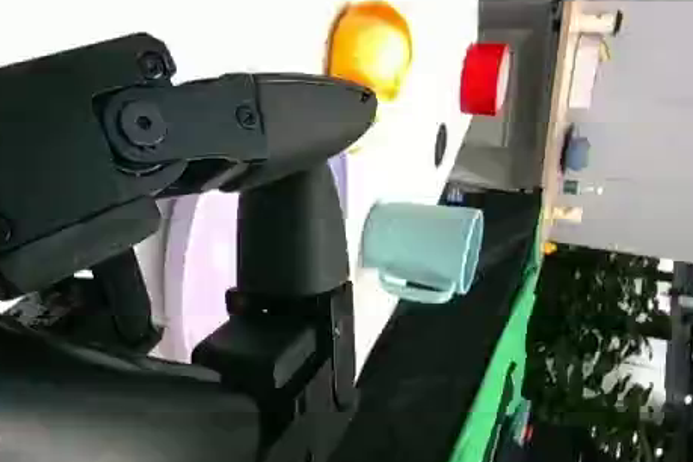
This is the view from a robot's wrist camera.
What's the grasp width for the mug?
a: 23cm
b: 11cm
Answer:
b
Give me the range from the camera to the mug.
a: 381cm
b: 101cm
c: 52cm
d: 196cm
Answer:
c
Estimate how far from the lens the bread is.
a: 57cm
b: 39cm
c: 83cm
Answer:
b
